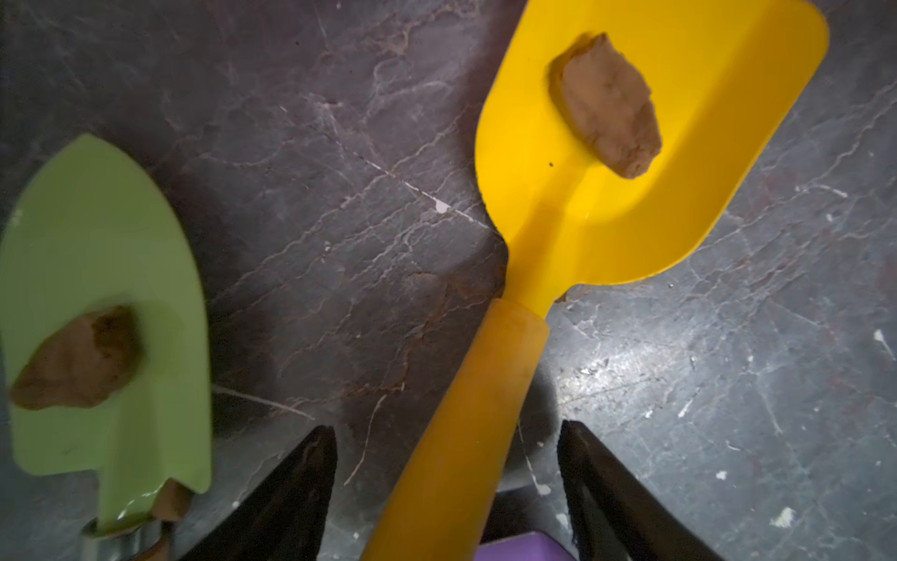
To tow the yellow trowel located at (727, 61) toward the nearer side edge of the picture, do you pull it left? no
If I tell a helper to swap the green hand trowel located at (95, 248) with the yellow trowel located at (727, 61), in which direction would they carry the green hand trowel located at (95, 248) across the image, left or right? right
